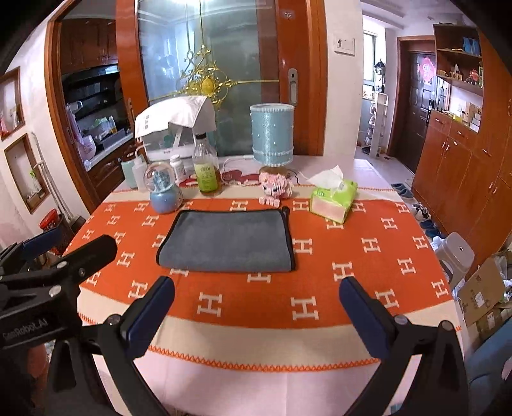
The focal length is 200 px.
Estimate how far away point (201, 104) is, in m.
0.615
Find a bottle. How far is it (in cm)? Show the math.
Pixel: (205, 159)
Endpoints: (194, 167), (218, 162)
Span in the image = √((218 − 194)² + (167 − 162)²) = 25 px
Actual span ≈ 7.1 cm
Depth = focal length × actual span ÷ span in the image = 200 × 7.1 ÷ 25 = 56.8 cm
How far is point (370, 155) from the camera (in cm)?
261.8
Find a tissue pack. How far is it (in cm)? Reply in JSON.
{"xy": [333, 204], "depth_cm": 45.7}
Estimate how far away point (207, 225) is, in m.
0.483
